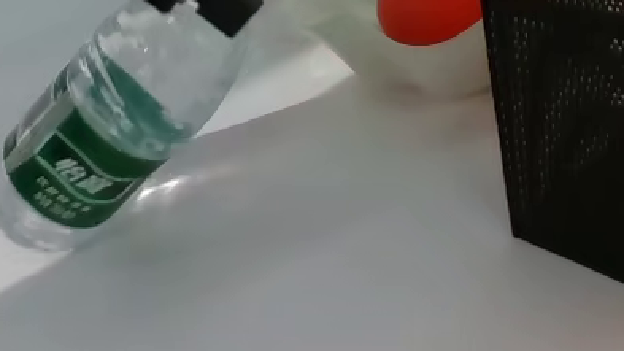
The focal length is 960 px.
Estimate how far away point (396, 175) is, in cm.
43.5
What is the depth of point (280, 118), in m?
0.506
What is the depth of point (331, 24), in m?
0.477
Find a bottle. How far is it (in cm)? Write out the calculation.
Pixel: (142, 88)
Edges: (89, 43), (194, 135)
Size in pixels = sqrt((194 - 89)**2 + (135 - 43)**2) = 140 px
Real size ~ 5.6 cm
Depth = focal length * real size / size in pixels = 960 * 5.6 / 140 = 38.4 cm
